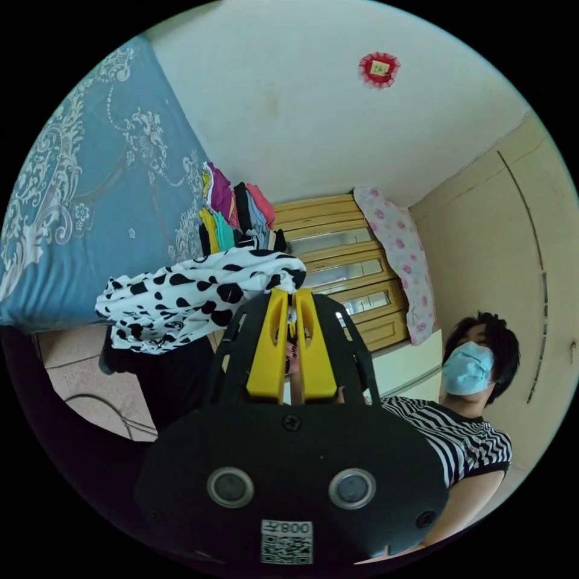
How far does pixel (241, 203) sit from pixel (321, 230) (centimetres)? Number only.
101
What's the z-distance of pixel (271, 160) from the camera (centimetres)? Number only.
121
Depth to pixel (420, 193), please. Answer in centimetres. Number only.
208
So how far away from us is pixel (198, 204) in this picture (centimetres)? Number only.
79
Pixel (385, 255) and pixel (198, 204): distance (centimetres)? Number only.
206
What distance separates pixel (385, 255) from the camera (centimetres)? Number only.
194
